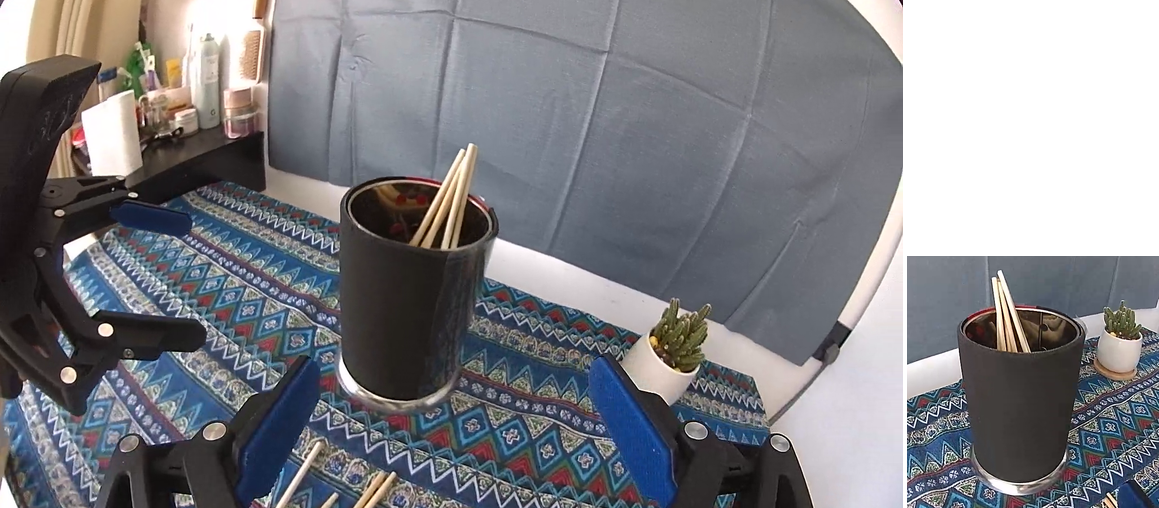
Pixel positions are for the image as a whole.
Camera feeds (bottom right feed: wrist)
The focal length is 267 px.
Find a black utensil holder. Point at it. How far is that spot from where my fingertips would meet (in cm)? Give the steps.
Where the fingertips would meet: pixel (1008, 477), depth ≈ 13.1 cm
Black utensil holder: pixel (1022, 403), depth ≈ 20.6 cm
Ahead = object depth - fingertip depth = 20.6 - 13.1 = 7.5 cm
Right of the fingertips ≈ 1.1 cm
Down from the fingertips ≈ -3.8 cm
Total distance = √(ahead² + right² + down²) = √(7.5² + 1.1² + (-3.8)²) = 8.5 cm
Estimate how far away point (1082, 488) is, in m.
0.277
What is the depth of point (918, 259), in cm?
36.7
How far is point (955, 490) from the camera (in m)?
0.281
